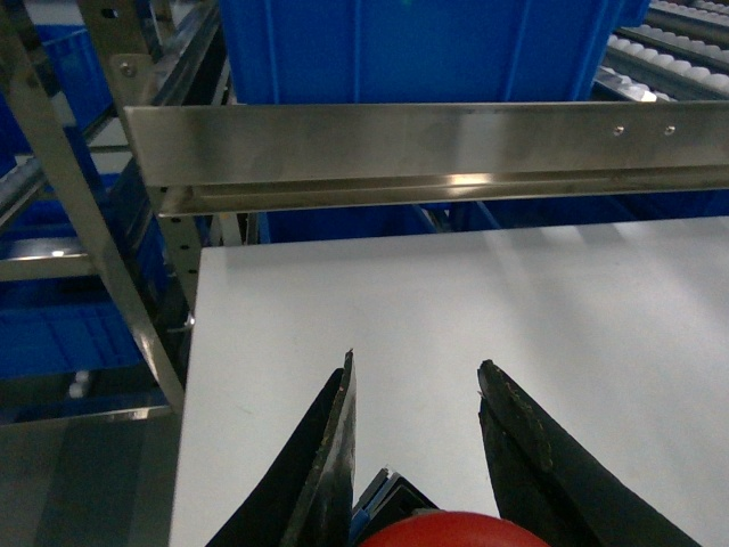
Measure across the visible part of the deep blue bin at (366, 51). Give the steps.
Physical size ≈ 31.9 cm
Endpoints: (229, 51), (603, 51)
Size in pixels = 603 - 229 = 374 px
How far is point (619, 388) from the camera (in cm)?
42.9
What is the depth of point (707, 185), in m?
0.52
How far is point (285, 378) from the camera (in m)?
0.41
